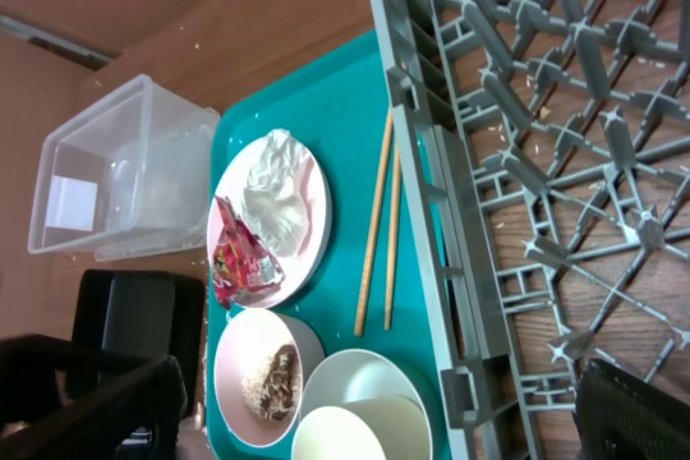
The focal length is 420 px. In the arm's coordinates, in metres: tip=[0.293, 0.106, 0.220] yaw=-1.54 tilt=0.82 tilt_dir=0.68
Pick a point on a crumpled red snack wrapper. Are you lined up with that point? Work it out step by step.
Crumpled red snack wrapper: at (237, 251)
Going straight down, the gripper lands at: (555, 335)
Error right in the picture ≈ -0.306 m
Error up in the picture ≈ 0.075 m
Picture right, in the arm's axes = (cos(yaw), sin(yaw)) = (cos(-1.54), sin(-1.54)) = (0.031, -1.000)
Picture up, in the arm's axes = (-sin(yaw), cos(yaw)) = (1.000, 0.031)
Move = error right × picture right + error up × picture up = -0.306 × (0.031, -1.000) + 0.075 × (1.000, 0.031) = (0.066, 0.308) m
Target = tip + move = (0.293, 0.106) + (0.066, 0.308) = (0.359, 0.414) m
Length of the move = √(0.066² + 0.308²) = 0.315 m
Lined up (within 0.02 m)? 0.315 ≥ 0.02, so no
